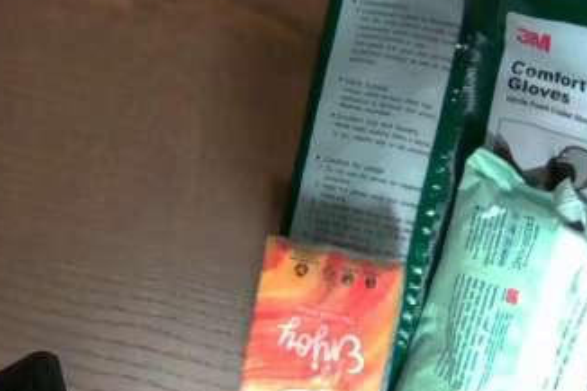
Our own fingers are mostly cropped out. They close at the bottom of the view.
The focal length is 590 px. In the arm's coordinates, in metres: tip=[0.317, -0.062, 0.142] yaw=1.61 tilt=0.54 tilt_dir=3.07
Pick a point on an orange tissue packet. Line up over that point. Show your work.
Orange tissue packet: at (326, 309)
Where the gripper would land: (301, 304)
Error right in the picture ≈ 0.009 m
Error up in the picture ≈ -0.001 m
Picture right, in the arm's axes = (cos(yaw), sin(yaw)) = (cos(1.61), sin(1.61)) = (-0.039, 0.999)
Picture up, in the arm's axes = (-sin(yaw), cos(yaw)) = (-0.999, -0.039)
Move = error right · picture right + error up · picture up = 0.009 · (-0.039, 0.999) + (-0.001) · (-0.999, -0.039) = (0.001, 0.009) m
Goal = tip + move = (0.317, -0.062) + (0.001, 0.009) = (0.318, -0.053) m
Distance to move = √(0.001² + 0.009²) = 0.009 m
Already lined up (within 0.02 m)? 0.009 < 0.02, so yes
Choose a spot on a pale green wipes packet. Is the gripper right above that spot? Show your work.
Pale green wipes packet: at (542, 269)
Where the gripper would land: (301, 304)
Error right in the picture ≈ 0.089 m
Error up in the picture ≈ 0.012 m
Picture right, in the arm's axes = (cos(yaw), sin(yaw)) = (cos(1.61), sin(1.61)) = (-0.039, 0.999)
Picture up, in the arm's axes = (-sin(yaw), cos(yaw)) = (-0.999, -0.039)
Move = error right · picture right + error up · picture up = 0.089 · (-0.039, 0.999) + 0.012 · (-0.999, -0.039) = (-0.015, 0.088) m
Goal = tip + move = (0.317, -0.062) + (-0.015, 0.088) = (0.302, 0.026) m
Distance to move = √((-0.015)² + 0.088²) = 0.089 m
Lined up (within 0.02 m)? 0.089 ≥ 0.02, so no
